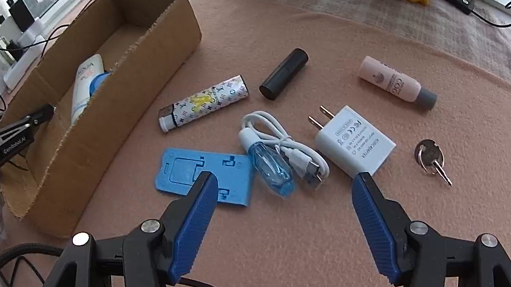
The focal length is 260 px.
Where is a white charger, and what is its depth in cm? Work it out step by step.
Position in the image: (356, 143)
Edges: (329, 159), (364, 117)
Size in the image = √((364 − 329)² + (159 − 117)²) = 55 px
Real size ≈ 3.7 cm
Distance from the camera = focal length × real size / size in the image = 260 × 3.7 / 55 = 17.5 cm
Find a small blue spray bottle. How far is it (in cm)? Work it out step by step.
Position in the image: (272, 168)
Edges: (256, 169), (278, 153)
Size in the image = √((278 − 256)² + (169 − 153)²) = 27 px
Real size ≈ 1.7 cm
Distance from the camera = focal length × real size / size in the image = 260 × 1.7 / 27 = 16.4 cm
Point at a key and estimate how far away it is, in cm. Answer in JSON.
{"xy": [433, 158], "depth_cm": 16.8}
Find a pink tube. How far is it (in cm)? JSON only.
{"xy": [395, 83], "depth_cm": 19.6}
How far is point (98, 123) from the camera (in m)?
0.163
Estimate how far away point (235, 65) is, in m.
0.241
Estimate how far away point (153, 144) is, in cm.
20.1
